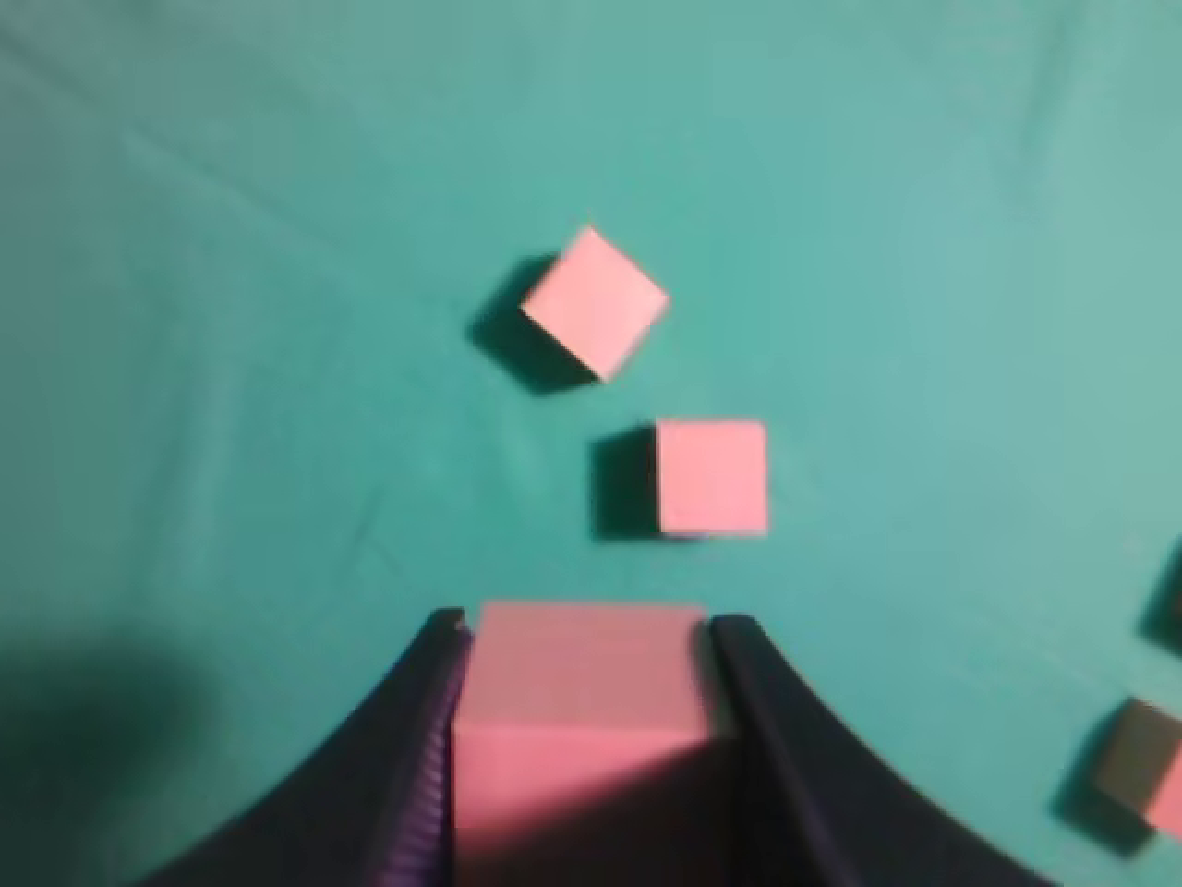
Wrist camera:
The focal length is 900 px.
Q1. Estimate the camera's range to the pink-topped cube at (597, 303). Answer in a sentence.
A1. The photo places the pink-topped cube at (597, 303) at a depth of 256 millimetres.

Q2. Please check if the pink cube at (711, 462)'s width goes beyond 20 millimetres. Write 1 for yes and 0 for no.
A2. 1

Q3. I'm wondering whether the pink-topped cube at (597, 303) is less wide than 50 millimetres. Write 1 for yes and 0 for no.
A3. 1

